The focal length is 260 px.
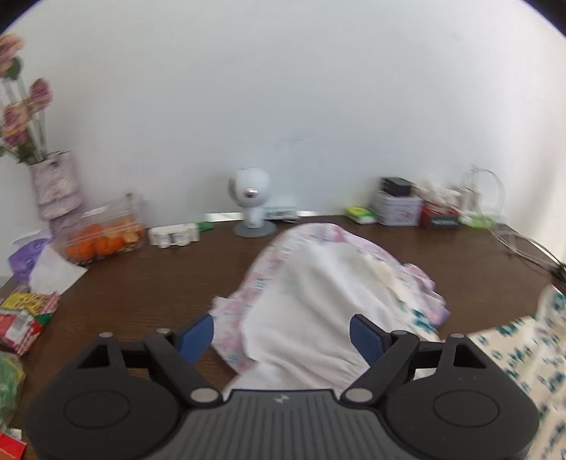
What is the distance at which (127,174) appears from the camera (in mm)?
545

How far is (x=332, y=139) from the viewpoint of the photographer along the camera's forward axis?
543mm

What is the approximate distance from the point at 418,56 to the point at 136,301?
77.9 cm

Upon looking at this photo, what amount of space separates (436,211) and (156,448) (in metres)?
0.668

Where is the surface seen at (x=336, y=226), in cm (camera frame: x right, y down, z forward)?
(8.1, -4.5, 39.2)

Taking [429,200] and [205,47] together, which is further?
[429,200]

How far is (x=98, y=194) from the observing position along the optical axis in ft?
1.830

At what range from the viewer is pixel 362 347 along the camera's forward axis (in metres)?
0.123

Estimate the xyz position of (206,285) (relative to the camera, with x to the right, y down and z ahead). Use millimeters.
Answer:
(-117, 44, 394)

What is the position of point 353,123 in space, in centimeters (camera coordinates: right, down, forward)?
(15.9, -29.8, 52.4)

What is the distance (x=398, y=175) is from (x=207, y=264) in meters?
0.489

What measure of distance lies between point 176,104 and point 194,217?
0.901 ft

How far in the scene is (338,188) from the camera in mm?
600

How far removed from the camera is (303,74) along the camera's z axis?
0.465m

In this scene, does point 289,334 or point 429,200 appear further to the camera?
point 429,200

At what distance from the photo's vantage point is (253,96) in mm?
486

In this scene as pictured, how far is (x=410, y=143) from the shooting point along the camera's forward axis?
1.792ft

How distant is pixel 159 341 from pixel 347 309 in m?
0.189

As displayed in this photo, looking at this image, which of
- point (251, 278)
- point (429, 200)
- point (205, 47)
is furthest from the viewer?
point (429, 200)

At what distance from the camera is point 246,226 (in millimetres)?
559

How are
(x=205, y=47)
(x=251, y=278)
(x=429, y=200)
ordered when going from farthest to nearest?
1. (x=429, y=200)
2. (x=205, y=47)
3. (x=251, y=278)

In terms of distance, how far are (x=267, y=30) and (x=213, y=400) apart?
0.625 meters

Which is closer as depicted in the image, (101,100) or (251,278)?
(251,278)
